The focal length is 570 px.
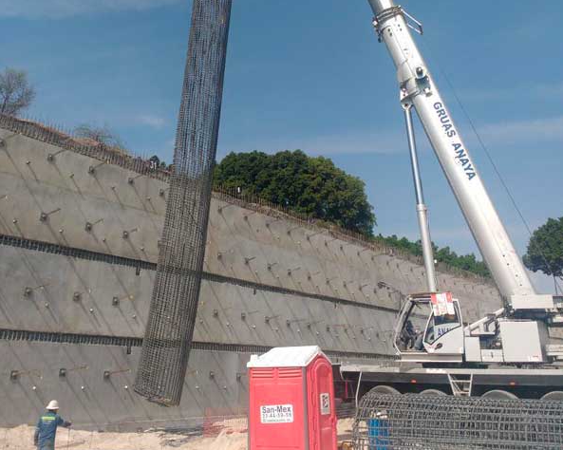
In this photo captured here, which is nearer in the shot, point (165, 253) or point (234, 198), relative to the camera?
point (165, 253)

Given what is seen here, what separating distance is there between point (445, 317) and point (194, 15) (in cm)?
1008

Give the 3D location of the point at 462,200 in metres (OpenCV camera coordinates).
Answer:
(4.74, -0.63, 14.90)

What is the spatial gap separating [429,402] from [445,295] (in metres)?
5.46

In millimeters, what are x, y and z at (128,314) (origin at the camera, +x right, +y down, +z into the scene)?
(-5250, 3082, 19607)

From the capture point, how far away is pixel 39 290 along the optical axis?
56.5ft

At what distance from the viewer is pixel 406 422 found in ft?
29.2

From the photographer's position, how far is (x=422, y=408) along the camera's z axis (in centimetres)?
903

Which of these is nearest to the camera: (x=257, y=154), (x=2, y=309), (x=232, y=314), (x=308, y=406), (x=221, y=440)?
(x=308, y=406)

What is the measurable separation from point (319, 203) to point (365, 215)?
15.8 ft

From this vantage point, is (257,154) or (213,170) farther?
(257,154)

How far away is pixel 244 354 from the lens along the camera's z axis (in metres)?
24.0

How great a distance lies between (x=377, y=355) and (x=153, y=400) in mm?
20300

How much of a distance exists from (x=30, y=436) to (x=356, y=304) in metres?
19.9

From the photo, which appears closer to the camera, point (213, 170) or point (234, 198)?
point (213, 170)

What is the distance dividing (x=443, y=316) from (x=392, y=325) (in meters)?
21.8

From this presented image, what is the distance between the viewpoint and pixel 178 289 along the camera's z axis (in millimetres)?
14921

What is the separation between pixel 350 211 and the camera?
146 feet

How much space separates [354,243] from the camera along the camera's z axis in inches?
1310

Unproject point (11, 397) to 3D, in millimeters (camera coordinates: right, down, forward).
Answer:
(-7558, 4830, 16011)

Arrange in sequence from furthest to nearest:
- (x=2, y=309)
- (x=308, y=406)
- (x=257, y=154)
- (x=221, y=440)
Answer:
(x=257, y=154), (x=2, y=309), (x=221, y=440), (x=308, y=406)

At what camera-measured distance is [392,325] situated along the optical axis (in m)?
35.5

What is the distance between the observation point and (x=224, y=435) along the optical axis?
1368 cm
